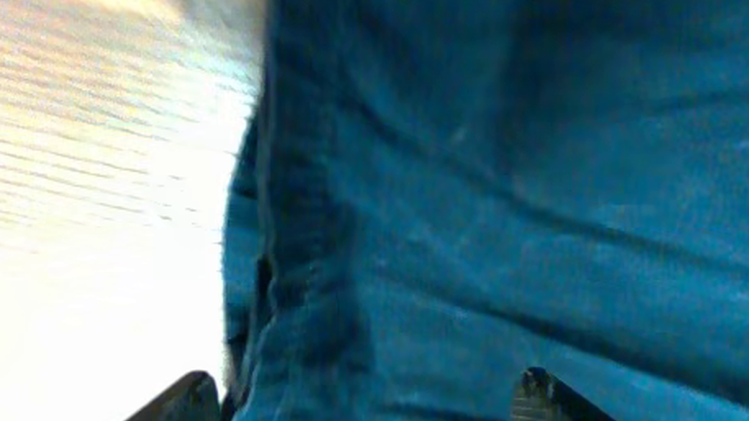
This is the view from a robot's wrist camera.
1. How far am I from the cloth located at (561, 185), measured at the fingertips?
(a) 37 mm
(b) 67 mm
(c) 21 mm
(d) 122 mm
(b)
